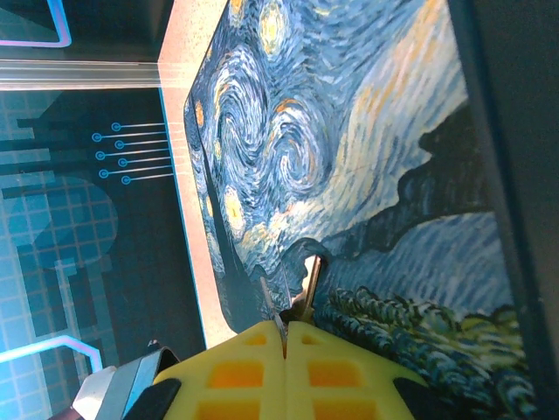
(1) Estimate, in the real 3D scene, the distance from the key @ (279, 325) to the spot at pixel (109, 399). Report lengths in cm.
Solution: 8.8 centimetres.
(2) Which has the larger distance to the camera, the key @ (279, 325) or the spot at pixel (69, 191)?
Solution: The spot at pixel (69, 191).
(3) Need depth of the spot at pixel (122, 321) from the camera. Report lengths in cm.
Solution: 70.2 centimetres.
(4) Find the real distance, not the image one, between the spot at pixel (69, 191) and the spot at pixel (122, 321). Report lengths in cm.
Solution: 28.3 centimetres.
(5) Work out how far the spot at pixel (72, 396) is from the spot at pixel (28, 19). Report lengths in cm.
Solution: 66.3 centimetres.
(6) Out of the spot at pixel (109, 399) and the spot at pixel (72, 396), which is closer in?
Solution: The spot at pixel (109, 399).
